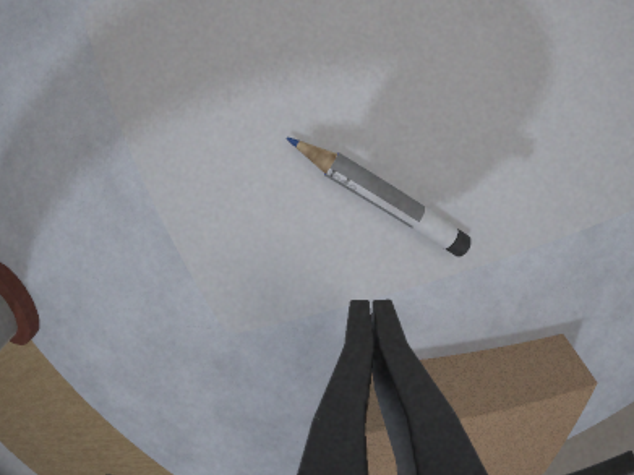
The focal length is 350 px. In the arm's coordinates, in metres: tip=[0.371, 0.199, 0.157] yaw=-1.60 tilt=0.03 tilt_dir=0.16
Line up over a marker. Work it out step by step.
Marker: pixel (386, 196)
Spot straight below the gripper: (356, 214)
Gap right in the picture ≈ 0.015 m
Gap up in the picture ≈ 0.015 m
Picture right, in the arm's axes = (cos(yaw), sin(yaw)) = (cos(-1.60), sin(-1.60)) = (-0.029, -1.000)
Picture up, in the arm's axes = (-sin(yaw), cos(yaw)) = (1.000, -0.029)
Move = gap right × picture right + gap up × picture up = 0.015 × (-0.029, -1.000) + 0.015 × (1.000, -0.029) = (0.015, -0.015) m
New position = tip + move = (0.371, 0.199) + (0.015, -0.015) = (0.386, 0.184) m
Distance to move = √(0.015² + (-0.015)²) = 0.021 m
Lined up already (within 0.02 m)? 0.021 ≥ 0.02, so no
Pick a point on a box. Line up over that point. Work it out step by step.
Box: pixel (500, 406)
Spot straight below the gripper: (356, 214)
Gap right in the picture ≈ 0.096 m
Gap up in the picture ≈ -0.110 m
Picture right, in the arm's axes = (cos(yaw), sin(yaw)) = (cos(-1.60), sin(-1.60)) = (-0.029, -1.000)
Picture up, in the arm's axes = (-sin(yaw), cos(yaw)) = (1.000, -0.029)
Move = gap right × picture right + gap up × picture up = 0.096 × (-0.029, -1.000) + (-0.110) × (1.000, -0.029) = (-0.113, -0.093) m
New position = tip + move = (0.371, 0.199) + (-0.113, -0.093) = (0.258, 0.106) m
Distance to move = √((-0.113)² + (-0.093)²) = 0.146 m
Lined up already (within 0.02 m)? 0.146 ≥ 0.02, so no
